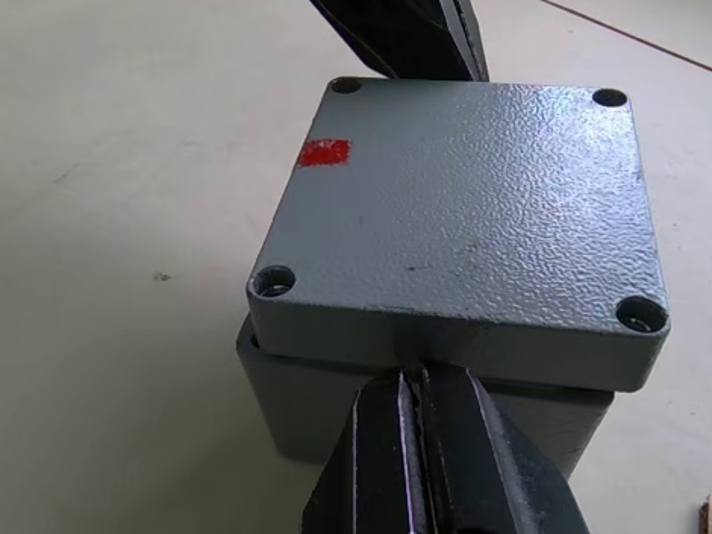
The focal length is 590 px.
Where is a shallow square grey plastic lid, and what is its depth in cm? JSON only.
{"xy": [462, 223], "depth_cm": 10.3}
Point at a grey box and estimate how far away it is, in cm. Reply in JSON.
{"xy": [303, 395], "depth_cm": 11.3}
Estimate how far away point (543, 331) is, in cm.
8.8
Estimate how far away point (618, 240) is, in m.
0.099
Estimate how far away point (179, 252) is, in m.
0.182
